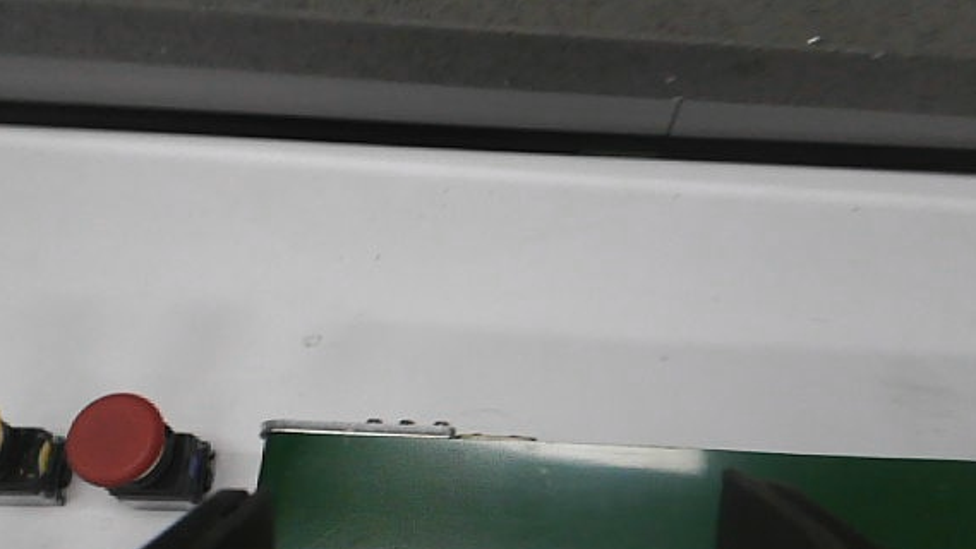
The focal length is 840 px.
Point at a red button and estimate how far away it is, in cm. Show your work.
Location: (119, 434)
Edges: (84, 409), (146, 471)
Size in pixels = sqrt((146 - 84)**2 + (471 - 409)**2) = 88 px
True size ~ 3.5 cm
Depth = focal length * true size / size in pixels = 840 * 3.5 / 88 = 33.4 cm
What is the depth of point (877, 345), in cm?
42.4
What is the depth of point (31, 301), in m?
0.433
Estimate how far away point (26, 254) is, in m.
0.443
